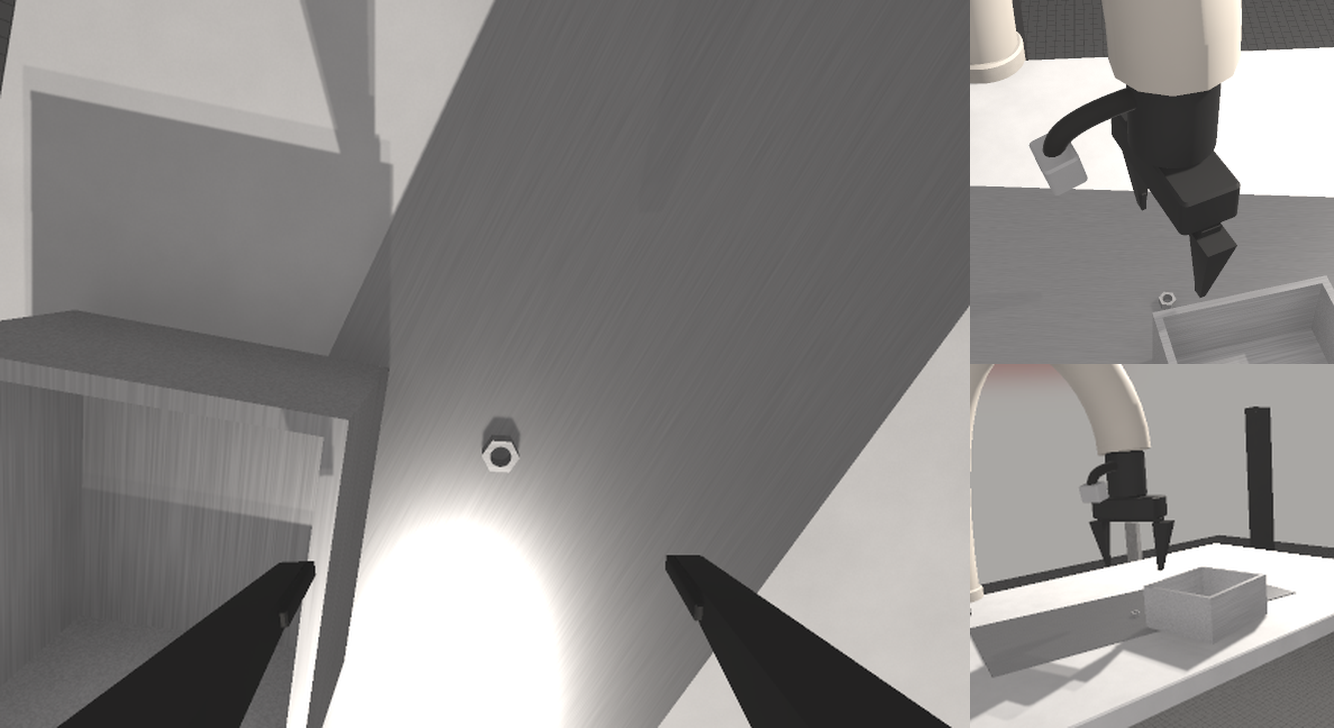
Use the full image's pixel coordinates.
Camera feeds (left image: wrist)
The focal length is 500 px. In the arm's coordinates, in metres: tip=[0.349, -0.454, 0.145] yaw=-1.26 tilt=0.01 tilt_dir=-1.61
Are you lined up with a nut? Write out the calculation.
Nut: pixel (501, 463)
Where the gripper would land: (486, 452)
Error right in the image: about 0.005 m
Error up in the image: about -0.007 m
Image right, in the arm's axes = (cos(yaw), sin(yaw)) = (cos(-1.26), sin(-1.26)) = (0.306, -0.952)
Image up, in the arm's axes = (-sin(yaw), cos(yaw)) = (0.952, 0.306)
Move = error right * image right + error up * image up = 0.005 * (0.306, -0.952) + (-0.007) * (0.952, 0.306) = (-0.005, -0.007) m
Goal = tip + move = (0.349, -0.454) + (-0.005, -0.007) = (0.344, -0.461) m
Distance to move = sqrt((-0.005)^2 + (-0.007)^2) = 0.009 m
Lined up (within 0.02 m)? 0.009 < 0.02, so yes
